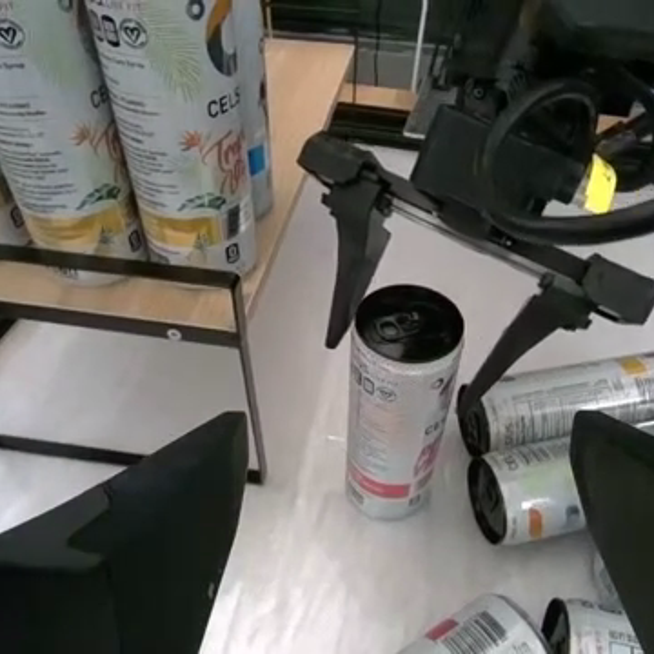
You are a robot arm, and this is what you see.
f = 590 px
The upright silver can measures 0.053m across.
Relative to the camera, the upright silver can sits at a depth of 0.298m.
